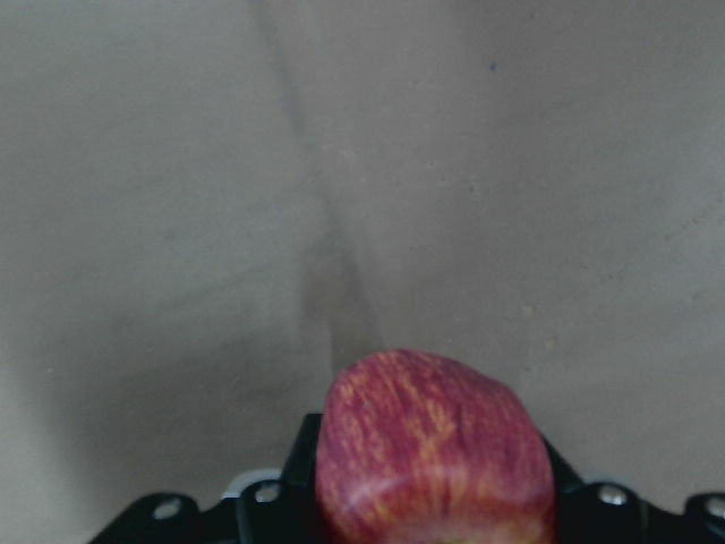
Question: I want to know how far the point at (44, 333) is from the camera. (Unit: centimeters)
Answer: 15.2cm

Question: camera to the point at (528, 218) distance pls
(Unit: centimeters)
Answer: 15.4cm

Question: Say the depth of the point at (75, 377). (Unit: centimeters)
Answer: 15.5cm

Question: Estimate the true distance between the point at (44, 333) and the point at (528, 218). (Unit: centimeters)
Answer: 14.5cm

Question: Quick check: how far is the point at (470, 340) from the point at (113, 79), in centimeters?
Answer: 12.6cm

